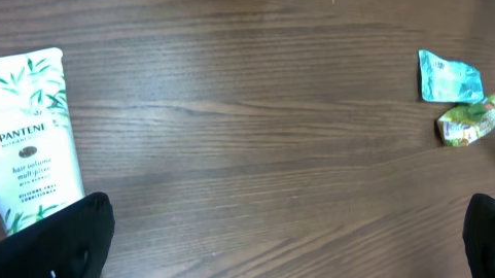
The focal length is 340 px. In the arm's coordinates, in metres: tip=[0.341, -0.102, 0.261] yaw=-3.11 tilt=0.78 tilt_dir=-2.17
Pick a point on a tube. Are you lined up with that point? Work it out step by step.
Tube: at (10, 87)
Spot straight below the gripper: (143, 162)
Error right in the image ≈ -0.108 m
Error up in the image ≈ 0.062 m
Image right, in the arm's axes = (cos(yaw), sin(yaw)) = (cos(-3.11), sin(-3.11)) = (-1.000, -0.032)
Image up, in the arm's axes = (-sin(yaw), cos(yaw)) = (0.032, -1.000)
Move = error right × image right + error up × image up = -0.108 × (-1.000, -0.032) + 0.062 × (0.032, -1.000) = (0.110, -0.059) m
New position = tip + move = (0.341, -0.102) + (0.110, -0.059) = (0.451, -0.161) m
Length of the move = √(0.110² + (-0.059)²) = 0.125 m
Lined up (within 0.02 m)? 0.125 ≥ 0.02, so no
